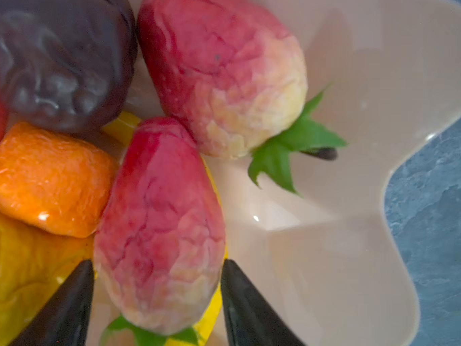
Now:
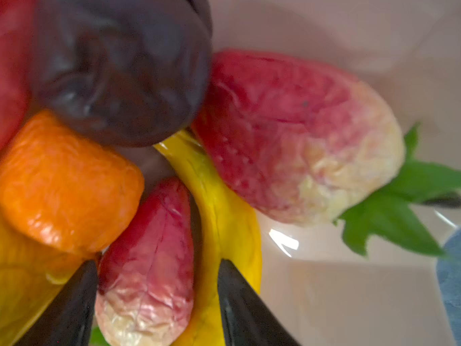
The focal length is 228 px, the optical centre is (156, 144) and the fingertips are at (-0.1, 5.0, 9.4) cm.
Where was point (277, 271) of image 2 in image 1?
[258, 247]
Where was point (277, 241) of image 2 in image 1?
[250, 212]
